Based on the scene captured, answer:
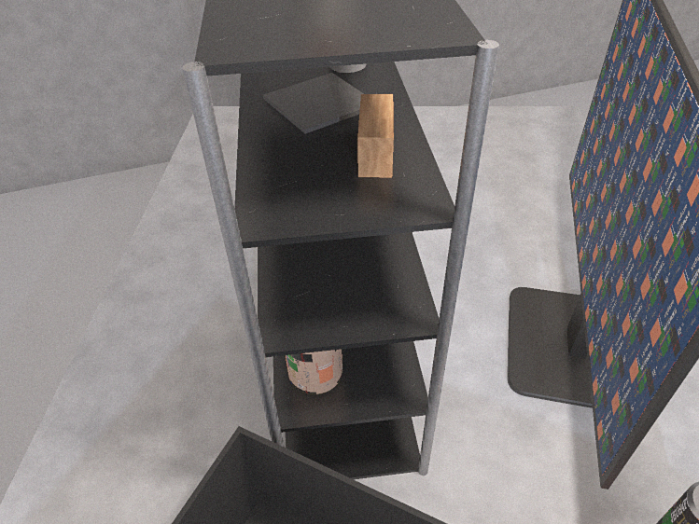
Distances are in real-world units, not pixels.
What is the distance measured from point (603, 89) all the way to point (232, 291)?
0.686 m

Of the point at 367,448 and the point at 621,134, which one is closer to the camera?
the point at 621,134

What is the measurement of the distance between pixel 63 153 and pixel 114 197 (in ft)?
1.000

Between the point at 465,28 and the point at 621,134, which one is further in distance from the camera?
the point at 621,134

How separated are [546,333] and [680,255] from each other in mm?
440

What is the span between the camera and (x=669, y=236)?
0.505 meters

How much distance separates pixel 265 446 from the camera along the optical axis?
0.598m

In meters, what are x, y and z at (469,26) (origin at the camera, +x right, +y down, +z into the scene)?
(0.079, -0.155, 0.364)

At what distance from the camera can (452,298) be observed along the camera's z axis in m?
0.498

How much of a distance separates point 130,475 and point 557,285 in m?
0.746

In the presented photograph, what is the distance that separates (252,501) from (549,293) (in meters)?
0.587

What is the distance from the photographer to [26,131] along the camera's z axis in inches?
93.32

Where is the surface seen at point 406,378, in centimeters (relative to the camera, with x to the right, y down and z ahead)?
(6.9, 14.1, 67.6)

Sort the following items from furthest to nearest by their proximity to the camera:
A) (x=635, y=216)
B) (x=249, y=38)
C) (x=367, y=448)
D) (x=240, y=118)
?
(x=367, y=448)
(x=635, y=216)
(x=240, y=118)
(x=249, y=38)

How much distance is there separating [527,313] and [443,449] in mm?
288

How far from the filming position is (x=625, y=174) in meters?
0.664

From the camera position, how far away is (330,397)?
2.160 feet

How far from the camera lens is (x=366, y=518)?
1.979ft

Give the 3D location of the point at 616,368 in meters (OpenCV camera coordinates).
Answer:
(0.287, 0.115, 0.601)

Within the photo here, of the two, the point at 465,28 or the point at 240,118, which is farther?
the point at 240,118

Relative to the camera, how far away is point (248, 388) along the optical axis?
84.5 centimetres

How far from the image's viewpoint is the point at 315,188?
18.84 inches

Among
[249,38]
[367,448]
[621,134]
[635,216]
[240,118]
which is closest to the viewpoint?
[249,38]
